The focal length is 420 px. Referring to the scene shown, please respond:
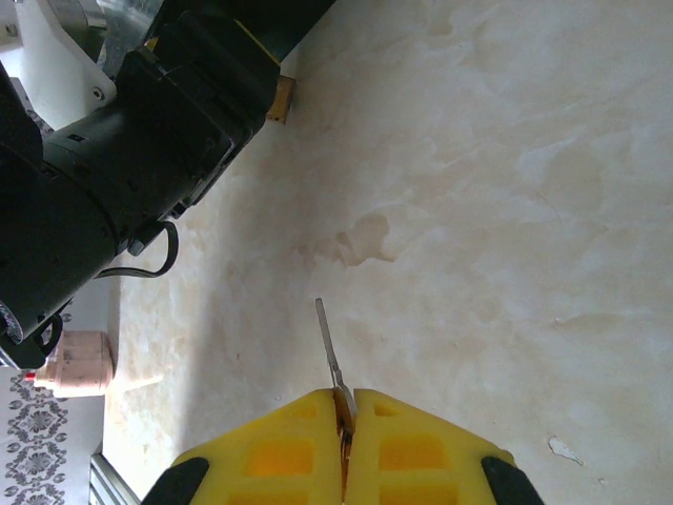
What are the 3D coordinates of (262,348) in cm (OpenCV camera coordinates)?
(-5.3, 6.6, 29.6)

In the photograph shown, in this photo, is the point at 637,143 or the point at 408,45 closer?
the point at 637,143

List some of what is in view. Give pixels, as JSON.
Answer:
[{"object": "key", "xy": [327, 343]}]

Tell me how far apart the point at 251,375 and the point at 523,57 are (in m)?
0.258

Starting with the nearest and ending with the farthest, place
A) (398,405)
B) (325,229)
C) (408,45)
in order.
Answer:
(398,405)
(408,45)
(325,229)

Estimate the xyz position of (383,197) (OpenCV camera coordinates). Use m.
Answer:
(0.024, -0.031, 0.217)

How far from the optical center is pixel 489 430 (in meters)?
0.169

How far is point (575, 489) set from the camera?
0.144 metres

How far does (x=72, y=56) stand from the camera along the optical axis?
0.189 metres

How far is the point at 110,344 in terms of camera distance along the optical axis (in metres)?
0.582

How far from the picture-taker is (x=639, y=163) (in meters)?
0.135

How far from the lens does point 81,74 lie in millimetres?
191

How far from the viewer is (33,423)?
59.0cm

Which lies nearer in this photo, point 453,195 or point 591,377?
point 591,377

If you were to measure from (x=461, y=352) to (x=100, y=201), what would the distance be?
160 mm

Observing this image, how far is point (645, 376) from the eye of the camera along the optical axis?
0.432 ft

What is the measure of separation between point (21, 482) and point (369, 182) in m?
0.685

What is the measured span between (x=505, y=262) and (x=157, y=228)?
15.5 cm
